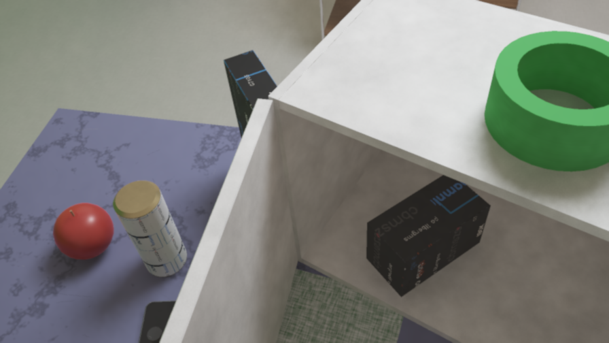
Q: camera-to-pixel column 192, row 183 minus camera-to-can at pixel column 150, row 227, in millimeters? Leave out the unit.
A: 178
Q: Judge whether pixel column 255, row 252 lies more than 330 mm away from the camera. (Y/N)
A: Y
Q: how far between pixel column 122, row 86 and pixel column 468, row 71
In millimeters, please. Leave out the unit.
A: 2137
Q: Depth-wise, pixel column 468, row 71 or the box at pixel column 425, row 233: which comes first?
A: pixel column 468, row 71
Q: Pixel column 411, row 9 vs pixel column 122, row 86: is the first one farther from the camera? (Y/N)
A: N
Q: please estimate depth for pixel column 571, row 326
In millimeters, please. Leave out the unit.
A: 609
